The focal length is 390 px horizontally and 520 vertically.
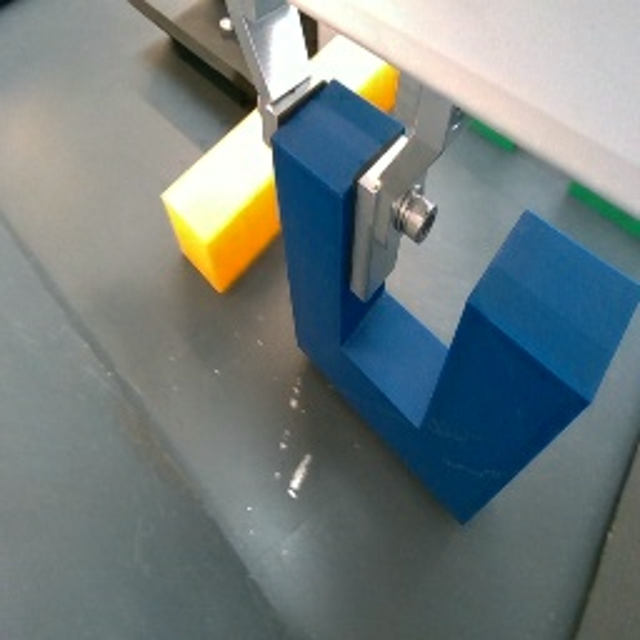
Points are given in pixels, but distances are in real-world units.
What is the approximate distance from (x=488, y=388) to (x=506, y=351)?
0.050ft

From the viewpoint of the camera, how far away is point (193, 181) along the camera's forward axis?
213mm

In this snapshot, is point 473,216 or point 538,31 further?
point 473,216

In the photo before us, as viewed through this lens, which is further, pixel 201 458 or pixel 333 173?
pixel 201 458

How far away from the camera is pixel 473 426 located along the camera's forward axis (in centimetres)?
12.3

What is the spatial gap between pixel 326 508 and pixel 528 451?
98 millimetres

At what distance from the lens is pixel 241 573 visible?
159 mm

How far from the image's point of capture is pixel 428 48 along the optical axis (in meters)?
0.070

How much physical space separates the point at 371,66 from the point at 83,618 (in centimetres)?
25.7

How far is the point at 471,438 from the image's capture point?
12.8 centimetres

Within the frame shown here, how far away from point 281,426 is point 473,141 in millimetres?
203

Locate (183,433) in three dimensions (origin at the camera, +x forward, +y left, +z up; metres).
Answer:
(0.196, 0.065, -0.043)

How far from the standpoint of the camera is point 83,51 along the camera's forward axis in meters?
0.330

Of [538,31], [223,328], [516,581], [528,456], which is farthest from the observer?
[223,328]

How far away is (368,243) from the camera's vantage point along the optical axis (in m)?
0.124

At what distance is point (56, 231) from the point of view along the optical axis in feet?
0.826

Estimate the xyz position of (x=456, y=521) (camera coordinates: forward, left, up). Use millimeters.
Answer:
(177, -66, -69)

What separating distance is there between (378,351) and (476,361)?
0.064 metres

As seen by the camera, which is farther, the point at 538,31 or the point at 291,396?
the point at 291,396

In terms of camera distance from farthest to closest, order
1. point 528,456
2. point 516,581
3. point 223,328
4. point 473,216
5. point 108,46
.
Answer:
point 108,46 → point 473,216 → point 223,328 → point 516,581 → point 528,456

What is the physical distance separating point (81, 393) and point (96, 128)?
0.591 feet

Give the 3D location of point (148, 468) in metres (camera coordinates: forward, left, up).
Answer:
(0.172, 0.073, -0.050)

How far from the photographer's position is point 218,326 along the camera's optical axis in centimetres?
22.1
